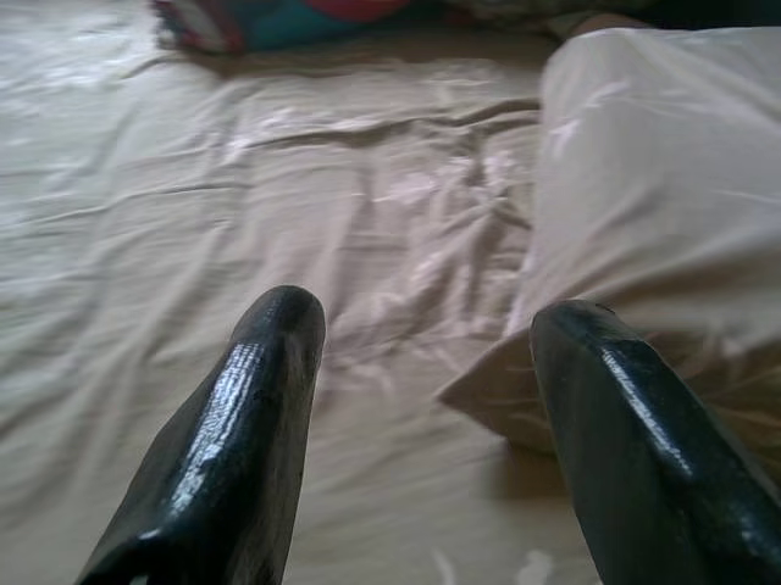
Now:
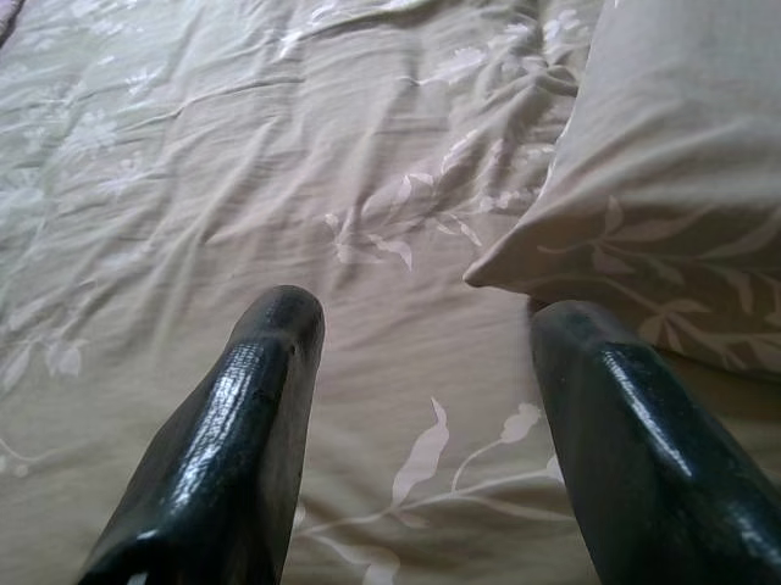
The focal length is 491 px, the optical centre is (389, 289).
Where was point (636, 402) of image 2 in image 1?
on the gripper
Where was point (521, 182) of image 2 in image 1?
[491, 307]
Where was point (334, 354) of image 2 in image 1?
[313, 498]
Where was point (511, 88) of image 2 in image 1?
[469, 215]
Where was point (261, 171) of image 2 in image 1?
[213, 279]
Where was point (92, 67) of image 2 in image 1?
[1, 147]
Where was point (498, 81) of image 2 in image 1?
[451, 206]
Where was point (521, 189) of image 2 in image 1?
[492, 314]
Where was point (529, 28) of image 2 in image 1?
[472, 162]
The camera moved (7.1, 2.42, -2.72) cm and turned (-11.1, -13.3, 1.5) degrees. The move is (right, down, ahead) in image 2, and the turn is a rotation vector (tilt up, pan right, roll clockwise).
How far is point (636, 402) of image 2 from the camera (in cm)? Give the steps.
In image 1: it moves with the camera, so can't triangulate
Estimated depth ≈ 6.4 cm
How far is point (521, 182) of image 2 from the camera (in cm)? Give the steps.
In image 1: (491, 307)
Lens distortion: small
Without the rotation = (491, 307) rotated by (11.1, 13.3, -1.5) degrees = (620, 204)
Parallax in x = 620 − 521 = 99 px
Pixels from centre = 620 − 389 = 231 px
Depth = (focal length × move right − pixels from centre × move ahead) ÷ parallax = (491 × 7.1 − 231 × (-2.72)) ÷ 99 = (3486.1 − (-628.32)) ÷ 99 = 4114.42 ÷ 99 = 41.6 cm
